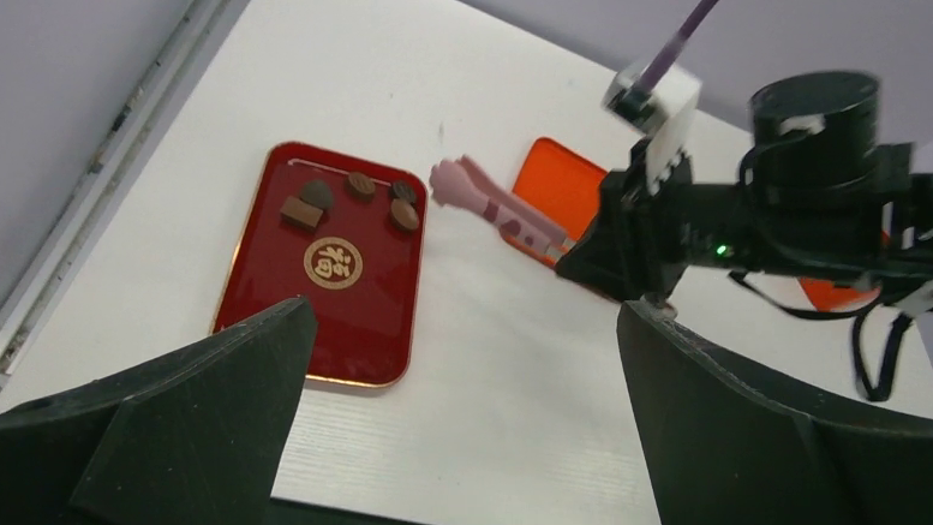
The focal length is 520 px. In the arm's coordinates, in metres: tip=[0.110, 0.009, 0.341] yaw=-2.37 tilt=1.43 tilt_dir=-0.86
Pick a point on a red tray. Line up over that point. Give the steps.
Red tray: pixel (365, 302)
Spot straight below the gripper: (329, 464)
Error right in the image ≈ 0.013 m
Error up in the image ≈ 0.147 m
Image right, in the arm's axes = (cos(yaw), sin(yaw)) = (cos(-2.37), sin(-2.37)) = (-0.717, -0.697)
Image up, in the arm's axes = (-sin(yaw), cos(yaw)) = (0.697, -0.717)
Move = error right × image right + error up × image up = 0.013 × (-0.717, -0.697) + 0.147 × (0.697, -0.717) = (0.093, -0.114) m
New position = tip + move = (0.110, 0.009) + (0.093, -0.114) = (0.203, -0.105) m
Length of the move = √(0.093² + (-0.114)²) = 0.147 m
Lined up before the move (within 0.02 m)? 0.147 ≥ 0.02, so no
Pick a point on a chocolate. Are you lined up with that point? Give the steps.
Chocolate: pixel (301, 214)
Spot straight below the gripper: (329, 464)
Error right in the image ≈ -0.060 m
Error up in the image ≈ 0.219 m
Image right, in the arm's axes = (cos(yaw), sin(yaw)) = (cos(-2.37), sin(-2.37)) = (-0.717, -0.697)
Image up, in the arm's axes = (-sin(yaw), cos(yaw)) = (0.697, -0.717)
Move = error right × image right + error up × image up = -0.060 × (-0.717, -0.697) + 0.219 × (0.697, -0.717) = (0.196, -0.115) m
New position = tip + move = (0.110, 0.009) + (0.196, -0.115) = (0.306, -0.106) m
Length of the move = √(0.196² + (-0.115)²) = 0.227 m
Lined up (within 0.02 m)? 0.227 ≥ 0.02, so no
